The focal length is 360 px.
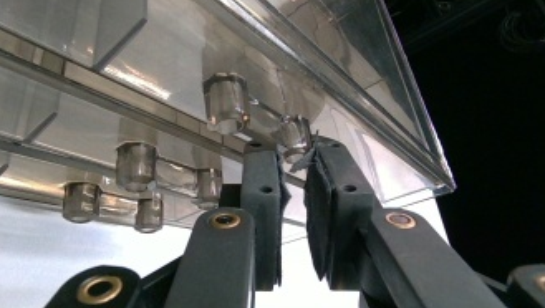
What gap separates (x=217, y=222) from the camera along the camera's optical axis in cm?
7.1

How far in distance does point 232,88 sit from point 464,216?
1141mm

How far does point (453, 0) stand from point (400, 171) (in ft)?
4.427

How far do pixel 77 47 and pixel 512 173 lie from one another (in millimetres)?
1199

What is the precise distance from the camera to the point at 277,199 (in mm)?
79

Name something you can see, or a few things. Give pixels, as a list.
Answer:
- clear drawer handle (297, 134)

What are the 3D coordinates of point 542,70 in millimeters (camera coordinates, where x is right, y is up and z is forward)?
(826, 256, 1109)

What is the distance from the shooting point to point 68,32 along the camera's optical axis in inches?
2.63

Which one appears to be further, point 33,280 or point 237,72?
point 33,280

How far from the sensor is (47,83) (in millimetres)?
74

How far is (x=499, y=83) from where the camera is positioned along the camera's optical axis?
1156 millimetres

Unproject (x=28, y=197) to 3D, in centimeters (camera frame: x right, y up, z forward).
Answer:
(-8.0, -1.5, 11.6)

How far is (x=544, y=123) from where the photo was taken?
1.039 meters

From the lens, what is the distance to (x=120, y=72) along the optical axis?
76mm

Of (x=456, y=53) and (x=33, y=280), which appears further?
(x=456, y=53)

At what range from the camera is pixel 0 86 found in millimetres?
73

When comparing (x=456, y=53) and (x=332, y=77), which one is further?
(x=456, y=53)
